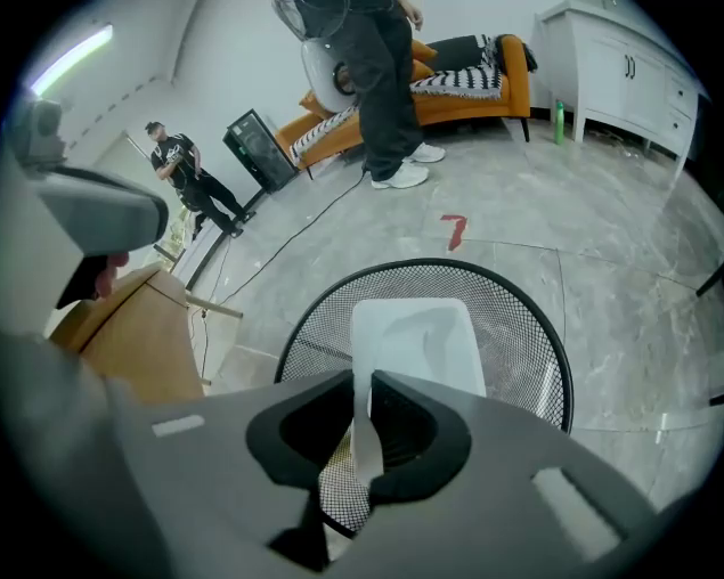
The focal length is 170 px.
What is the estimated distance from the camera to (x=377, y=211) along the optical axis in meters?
0.674

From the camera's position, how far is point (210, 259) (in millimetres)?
2147

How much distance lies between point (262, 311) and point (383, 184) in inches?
31.68

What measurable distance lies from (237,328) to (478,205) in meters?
1.139

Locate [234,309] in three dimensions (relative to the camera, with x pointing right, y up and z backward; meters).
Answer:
(-0.733, -0.116, -0.858)

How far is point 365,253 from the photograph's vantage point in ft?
1.899

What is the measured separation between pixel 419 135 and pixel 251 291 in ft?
3.805

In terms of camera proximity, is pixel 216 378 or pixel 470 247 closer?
pixel 470 247

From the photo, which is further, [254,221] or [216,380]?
[254,221]

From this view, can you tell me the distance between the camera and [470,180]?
0.527 m

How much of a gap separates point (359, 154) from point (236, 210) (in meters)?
1.717

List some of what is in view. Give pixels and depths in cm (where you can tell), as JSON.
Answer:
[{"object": "black wire-mesh trash bin", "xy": [515, 339]}, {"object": "white plastic container", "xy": [412, 339], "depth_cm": 12.1}]

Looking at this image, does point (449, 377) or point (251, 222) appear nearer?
point (449, 377)

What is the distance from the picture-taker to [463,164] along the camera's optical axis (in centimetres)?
59.3

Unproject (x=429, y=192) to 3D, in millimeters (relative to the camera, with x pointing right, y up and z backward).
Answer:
(263, 383, -593)

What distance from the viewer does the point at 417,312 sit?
0.394 feet

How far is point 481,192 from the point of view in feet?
1.566

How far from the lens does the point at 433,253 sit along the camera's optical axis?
0.455 m
